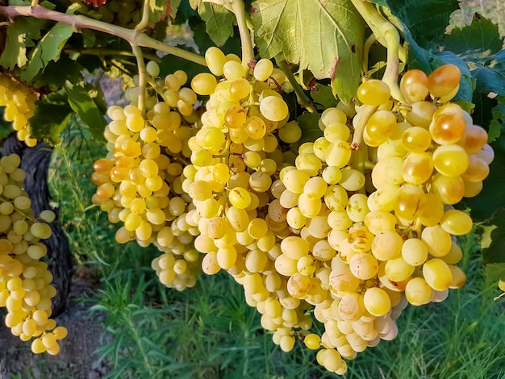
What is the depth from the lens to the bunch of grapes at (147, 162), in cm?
59.7
